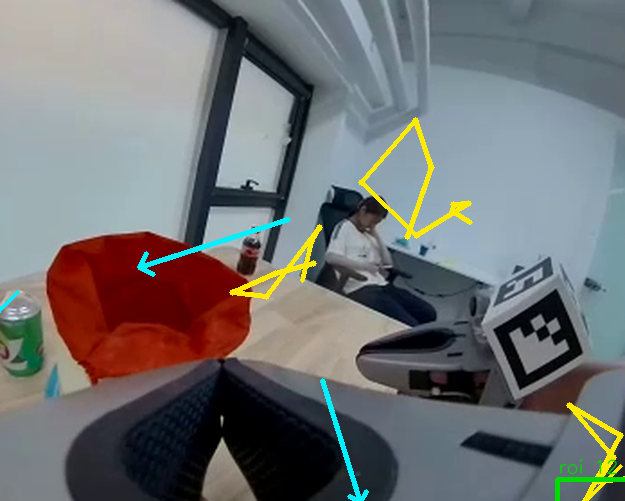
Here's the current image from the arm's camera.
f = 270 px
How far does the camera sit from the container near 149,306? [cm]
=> Approximately 28 centimeters
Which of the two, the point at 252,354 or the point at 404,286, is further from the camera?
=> The point at 404,286
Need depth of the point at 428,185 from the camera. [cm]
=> Approximately 258 centimeters
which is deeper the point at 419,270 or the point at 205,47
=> The point at 419,270
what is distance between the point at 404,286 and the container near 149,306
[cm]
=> Approximately 248 centimeters
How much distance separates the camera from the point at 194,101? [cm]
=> Approximately 104 centimeters
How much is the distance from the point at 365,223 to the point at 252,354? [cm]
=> Approximately 162 centimeters
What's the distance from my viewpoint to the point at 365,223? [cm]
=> Approximately 201 centimeters
